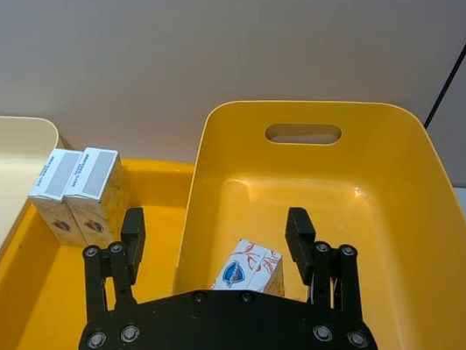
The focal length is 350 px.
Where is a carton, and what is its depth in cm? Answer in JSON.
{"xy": [46, 194], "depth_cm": 32.0}
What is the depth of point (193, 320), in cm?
11.1
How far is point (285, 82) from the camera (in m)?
0.338
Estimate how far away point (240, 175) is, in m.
0.428
